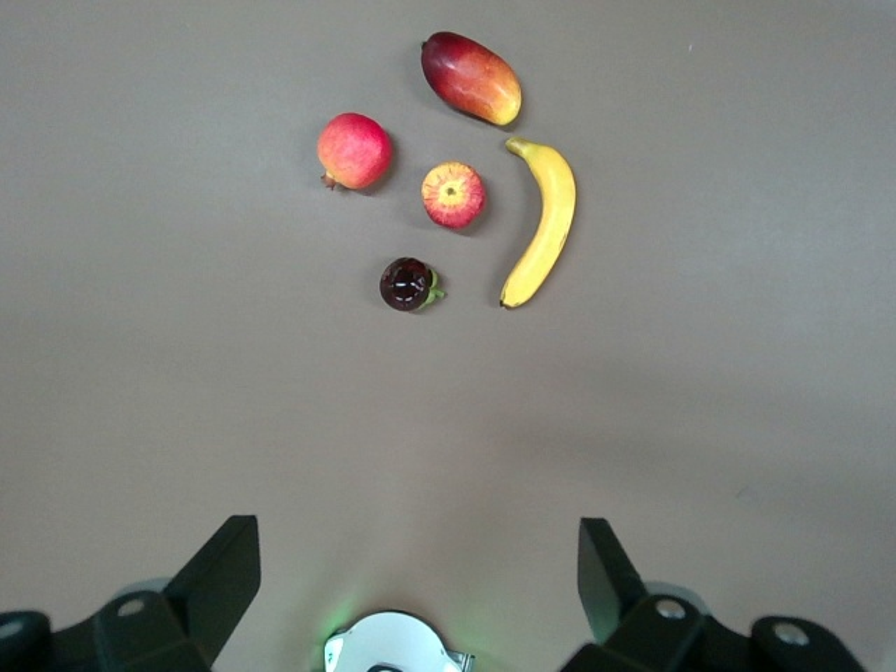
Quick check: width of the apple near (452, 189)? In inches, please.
2.6 inches
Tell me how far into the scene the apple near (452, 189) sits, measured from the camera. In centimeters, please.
57.4 centimeters
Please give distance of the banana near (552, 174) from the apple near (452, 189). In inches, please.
4.4 inches
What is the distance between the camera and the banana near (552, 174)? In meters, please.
0.591 meters
